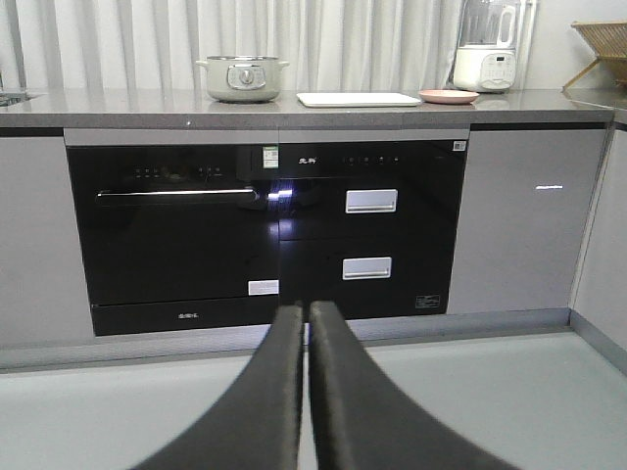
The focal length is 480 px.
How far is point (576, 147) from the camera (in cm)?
154.2
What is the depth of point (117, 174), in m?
1.37
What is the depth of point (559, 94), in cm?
189.2
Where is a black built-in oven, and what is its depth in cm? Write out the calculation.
Position in the image: (203, 235)
Edge pixels: (80, 240), (454, 233)
Size in pixels = sqrt((454 - 80)^2 + (240 - 233)^2) = 374 px
True size ≈ 116.2 cm
Depth = focal length * true size / size in pixels = 480 * 116.2 / 374 = 149.1 cm
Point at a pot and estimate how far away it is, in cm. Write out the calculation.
Position in the image: (238, 78)
Edge pixels: (242, 56), (242, 101)
Size in pixels = 101 - 56 = 45 px
True size ≈ 13.6 cm
Depth = focal length * true size / size in pixels = 480 * 13.6 / 45 = 145.1 cm
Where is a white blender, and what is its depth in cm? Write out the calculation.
Position in the image: (486, 46)
Edge pixels: (459, 43), (515, 47)
Size in pixels = sqrt((515 - 459)^2 + (47 - 43)^2) = 56 px
True size ≈ 22.1 cm
Depth = focal length * true size / size in pixels = 480 * 22.1 / 56 = 189.4 cm
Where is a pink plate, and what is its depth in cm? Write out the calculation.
Position in the image: (443, 97)
Edge pixels: (420, 97), (476, 97)
Size in pixels = 476 - 420 = 56 px
True size ≈ 17.5 cm
Depth = focal length * true size / size in pixels = 480 * 17.5 / 56 = 150.0 cm
